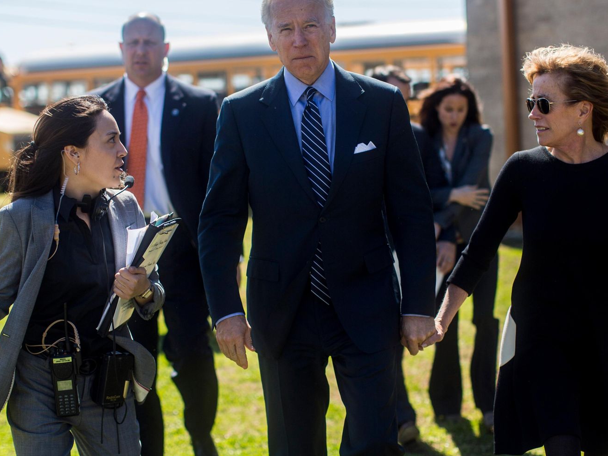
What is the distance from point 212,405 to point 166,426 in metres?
1.18

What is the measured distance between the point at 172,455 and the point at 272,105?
267 centimetres

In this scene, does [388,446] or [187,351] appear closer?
[388,446]

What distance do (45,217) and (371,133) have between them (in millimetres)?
1255

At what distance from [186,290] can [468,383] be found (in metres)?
3.07

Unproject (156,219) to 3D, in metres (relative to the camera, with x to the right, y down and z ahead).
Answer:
(-0.56, -0.03, 3.09)

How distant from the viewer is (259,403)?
6064 millimetres

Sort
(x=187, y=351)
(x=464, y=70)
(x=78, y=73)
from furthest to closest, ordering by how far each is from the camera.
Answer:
1. (x=78, y=73)
2. (x=464, y=70)
3. (x=187, y=351)

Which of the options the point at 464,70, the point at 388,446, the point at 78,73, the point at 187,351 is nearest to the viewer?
the point at 388,446

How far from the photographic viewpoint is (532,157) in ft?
10.8

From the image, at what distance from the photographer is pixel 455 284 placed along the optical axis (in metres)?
3.39

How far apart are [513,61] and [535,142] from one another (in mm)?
1258

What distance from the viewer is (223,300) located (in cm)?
313

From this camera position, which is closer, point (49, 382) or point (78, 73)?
point (49, 382)

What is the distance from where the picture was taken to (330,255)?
3.04 meters

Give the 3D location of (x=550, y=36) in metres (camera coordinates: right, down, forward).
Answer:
(3.49, -2.70, 11.60)

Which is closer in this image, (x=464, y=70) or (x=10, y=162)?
(x=10, y=162)

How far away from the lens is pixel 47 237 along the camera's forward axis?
3.02m

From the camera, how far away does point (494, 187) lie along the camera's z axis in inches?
133

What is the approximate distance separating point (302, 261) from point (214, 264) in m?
0.36

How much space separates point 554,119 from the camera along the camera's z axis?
125 inches

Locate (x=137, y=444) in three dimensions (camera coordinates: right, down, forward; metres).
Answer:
(-0.66, 0.86, 3.24)

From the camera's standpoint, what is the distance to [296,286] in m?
3.04
